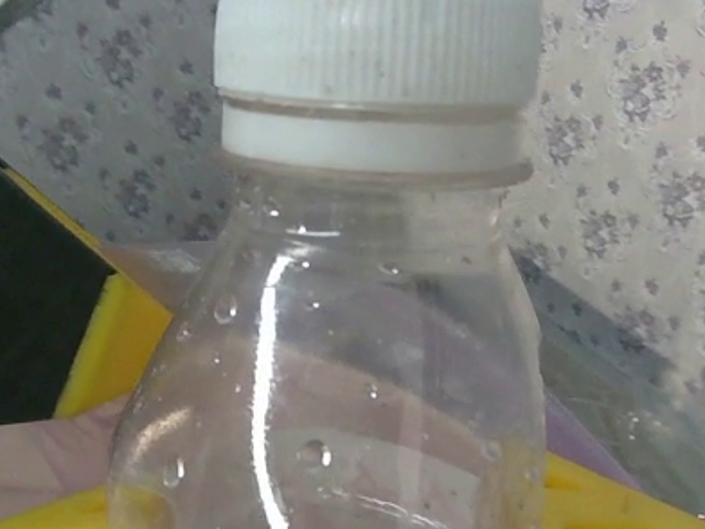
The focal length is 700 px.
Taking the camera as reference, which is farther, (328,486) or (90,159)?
(90,159)

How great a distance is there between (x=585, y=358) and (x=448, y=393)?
1.996 feet

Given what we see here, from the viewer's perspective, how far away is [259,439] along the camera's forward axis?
2.46 inches

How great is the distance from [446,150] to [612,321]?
2.017ft

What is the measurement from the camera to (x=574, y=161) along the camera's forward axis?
0.615 meters

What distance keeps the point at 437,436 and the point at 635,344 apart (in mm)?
607

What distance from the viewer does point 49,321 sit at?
14.6cm

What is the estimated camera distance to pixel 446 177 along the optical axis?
6.7 cm

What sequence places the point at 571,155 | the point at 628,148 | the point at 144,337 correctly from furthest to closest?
the point at 571,155, the point at 628,148, the point at 144,337

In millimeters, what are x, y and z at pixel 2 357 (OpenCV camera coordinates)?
(-73, 19, 143)

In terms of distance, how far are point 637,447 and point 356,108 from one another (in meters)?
0.559

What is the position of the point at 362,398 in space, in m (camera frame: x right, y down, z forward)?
(0.001, 0.012, 0.064)

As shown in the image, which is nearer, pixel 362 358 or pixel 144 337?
pixel 362 358

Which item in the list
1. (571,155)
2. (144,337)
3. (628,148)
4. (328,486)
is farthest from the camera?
(571,155)

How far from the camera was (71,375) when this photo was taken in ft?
0.493

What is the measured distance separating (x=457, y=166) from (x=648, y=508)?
0.043 meters

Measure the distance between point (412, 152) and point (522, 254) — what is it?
2.155 ft

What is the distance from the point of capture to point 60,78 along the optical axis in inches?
21.41

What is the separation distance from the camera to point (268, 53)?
0.065 metres

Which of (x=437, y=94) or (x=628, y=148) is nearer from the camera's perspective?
(x=437, y=94)

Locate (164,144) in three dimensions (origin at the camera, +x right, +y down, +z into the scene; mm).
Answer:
(-173, -110, 632)

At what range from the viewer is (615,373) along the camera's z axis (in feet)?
2.053

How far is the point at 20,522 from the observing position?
7.3 cm
